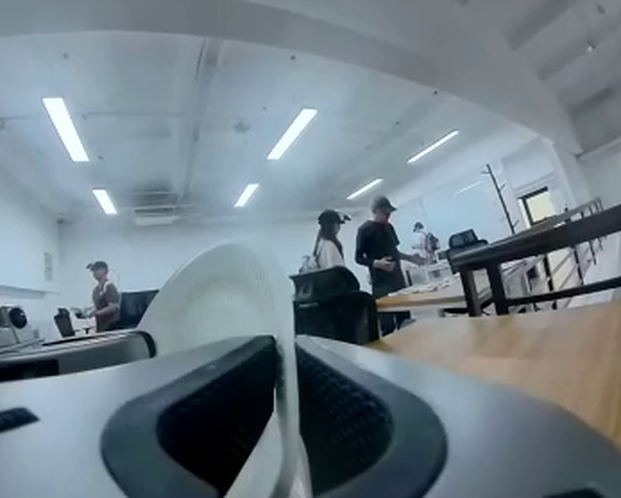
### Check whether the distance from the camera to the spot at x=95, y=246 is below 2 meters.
no

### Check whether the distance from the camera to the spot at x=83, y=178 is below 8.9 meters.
yes

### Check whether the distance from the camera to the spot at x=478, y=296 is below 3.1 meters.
yes

